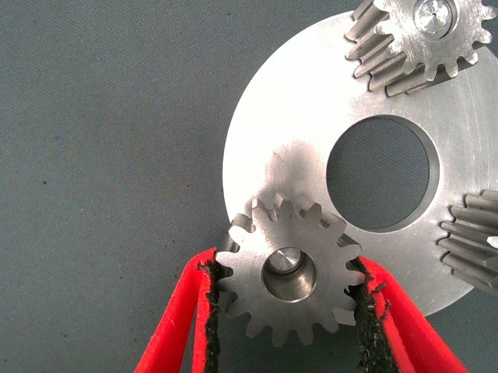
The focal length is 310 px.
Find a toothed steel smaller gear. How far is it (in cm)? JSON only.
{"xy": [284, 246], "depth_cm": 8.1}
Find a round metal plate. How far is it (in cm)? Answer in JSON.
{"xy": [301, 101], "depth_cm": 12.7}
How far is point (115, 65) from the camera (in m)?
0.127
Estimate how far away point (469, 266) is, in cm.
12.4
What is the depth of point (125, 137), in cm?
13.0
